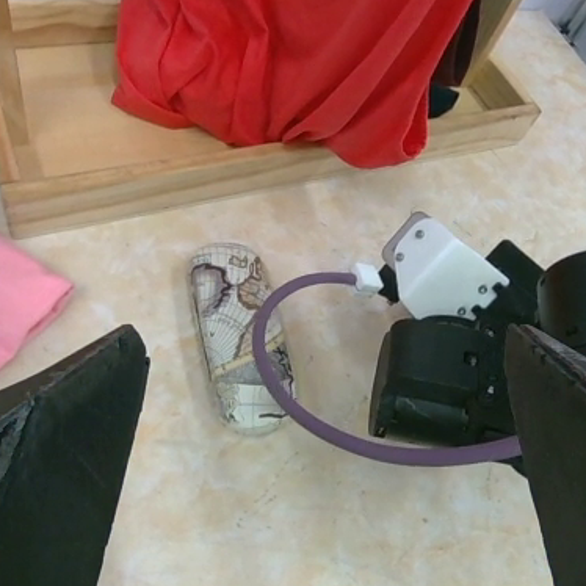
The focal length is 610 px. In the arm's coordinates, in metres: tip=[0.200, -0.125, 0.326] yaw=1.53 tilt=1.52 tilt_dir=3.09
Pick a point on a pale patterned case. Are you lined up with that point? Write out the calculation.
Pale patterned case: pixel (229, 285)
Going straight down, the gripper lands at: (198, 575)
Offset right in the image ≈ -0.006 m (measured in the arm's xy plane; from this camera angle, the point appears right of the landing spot)
Offset up in the image ≈ 0.197 m
Image right, in the arm's axes = (cos(yaw), sin(yaw)) = (cos(1.53), sin(1.53)) = (0.041, 0.999)
Image up, in the arm's axes = (-sin(yaw), cos(yaw)) = (-0.999, 0.041)
Move = offset right × image right + offset up × image up = -0.006 × (0.041, 0.999) + 0.197 × (-0.999, 0.041) = (-0.197, 0.002) m
Target = tip + move = (0.200, -0.125) + (-0.197, 0.002) = (0.003, -0.123) m
Distance to move = √((-0.197)² + 0.002²) = 0.197 m
Lined up (within 0.02 m)? 0.197 ≥ 0.02, so no
